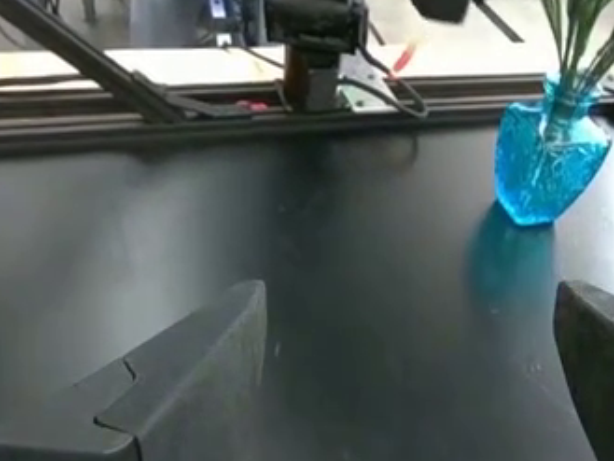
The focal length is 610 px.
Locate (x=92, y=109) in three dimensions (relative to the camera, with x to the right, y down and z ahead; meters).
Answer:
(-0.197, -0.113, 0.577)

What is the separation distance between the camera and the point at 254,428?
14.20 inches

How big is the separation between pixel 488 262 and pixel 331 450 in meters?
0.207

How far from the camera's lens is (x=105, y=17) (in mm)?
2510

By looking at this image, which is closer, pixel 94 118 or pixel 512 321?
pixel 512 321

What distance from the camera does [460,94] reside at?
2.165ft

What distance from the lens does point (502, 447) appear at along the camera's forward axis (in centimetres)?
35.7

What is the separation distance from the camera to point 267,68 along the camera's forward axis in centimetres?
67.5

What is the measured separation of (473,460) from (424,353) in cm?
7.8

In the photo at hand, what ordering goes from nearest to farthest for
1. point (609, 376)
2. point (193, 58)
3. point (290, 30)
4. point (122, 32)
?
point (609, 376) < point (290, 30) < point (193, 58) < point (122, 32)

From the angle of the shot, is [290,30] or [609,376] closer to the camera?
[609,376]

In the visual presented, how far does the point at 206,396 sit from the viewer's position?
0.077 metres

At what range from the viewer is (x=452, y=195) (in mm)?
540

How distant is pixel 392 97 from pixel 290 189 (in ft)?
0.535

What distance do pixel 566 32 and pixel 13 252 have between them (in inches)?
16.84

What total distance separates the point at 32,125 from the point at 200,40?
173.4cm

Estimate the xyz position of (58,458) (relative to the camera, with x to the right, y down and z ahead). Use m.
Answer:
(-0.019, 0.017, 0.048)

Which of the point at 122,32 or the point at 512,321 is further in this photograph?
the point at 122,32

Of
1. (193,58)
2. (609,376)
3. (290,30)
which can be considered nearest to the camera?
(609,376)

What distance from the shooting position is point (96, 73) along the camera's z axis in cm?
52.7

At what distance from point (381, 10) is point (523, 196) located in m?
2.492

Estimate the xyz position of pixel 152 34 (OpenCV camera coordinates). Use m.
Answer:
(-0.558, -0.716, 2.241)

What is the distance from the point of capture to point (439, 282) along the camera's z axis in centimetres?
45.6
